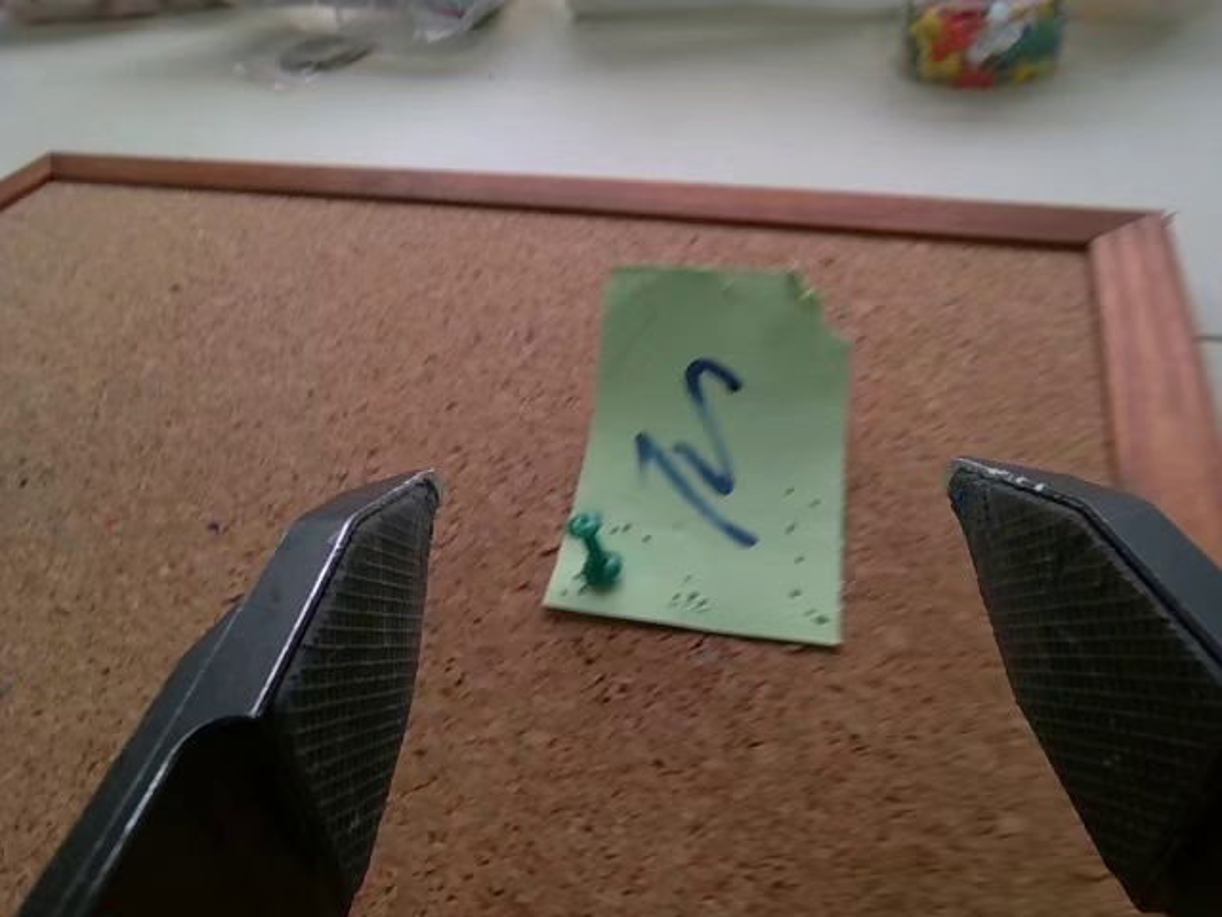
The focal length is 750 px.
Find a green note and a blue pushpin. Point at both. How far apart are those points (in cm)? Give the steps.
Green note: at (715, 449), depth ~ 15.1 cm
Blue pushpin: at (600, 572), depth ~ 13.4 cm
Gap across the image ~ 3.2 cm
Depth gap = 15.1 - 13.4 = 1.7 cm
Straight-line distance = sqrt(gap across the image**2 + depth gap**2) = sqrt(3.2**2 + 1.7**2) = 3.6 cm
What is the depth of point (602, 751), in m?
0.114
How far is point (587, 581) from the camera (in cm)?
13.6
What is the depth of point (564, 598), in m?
0.134
